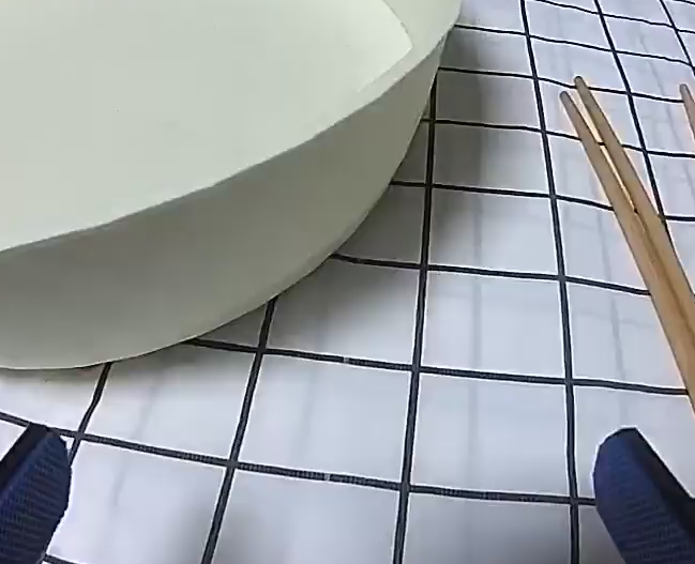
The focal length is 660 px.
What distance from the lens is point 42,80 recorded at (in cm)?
25.0

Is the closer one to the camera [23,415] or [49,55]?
[23,415]

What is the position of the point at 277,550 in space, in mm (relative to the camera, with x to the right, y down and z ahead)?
(-18, 69, 159)

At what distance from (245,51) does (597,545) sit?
0.737ft

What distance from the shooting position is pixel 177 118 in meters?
0.236

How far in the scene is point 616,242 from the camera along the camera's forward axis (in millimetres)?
228

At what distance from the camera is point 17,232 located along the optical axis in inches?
4.77

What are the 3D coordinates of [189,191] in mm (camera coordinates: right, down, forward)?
(-32, -18, 129)

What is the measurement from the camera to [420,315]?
208mm

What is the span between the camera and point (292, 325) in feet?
0.674

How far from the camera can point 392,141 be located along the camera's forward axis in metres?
0.181

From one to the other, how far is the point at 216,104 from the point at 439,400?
13.7cm

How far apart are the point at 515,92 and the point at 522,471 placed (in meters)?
0.176

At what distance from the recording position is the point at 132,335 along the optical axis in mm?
168

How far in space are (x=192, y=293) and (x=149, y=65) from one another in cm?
13.9

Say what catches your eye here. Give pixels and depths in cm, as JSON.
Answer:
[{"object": "empty cream oval basin", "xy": [78, 109], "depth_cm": 23.9}]

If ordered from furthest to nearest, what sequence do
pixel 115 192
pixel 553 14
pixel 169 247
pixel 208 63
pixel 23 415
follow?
1. pixel 553 14
2. pixel 208 63
3. pixel 115 192
4. pixel 23 415
5. pixel 169 247

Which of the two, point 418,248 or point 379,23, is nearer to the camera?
point 418,248
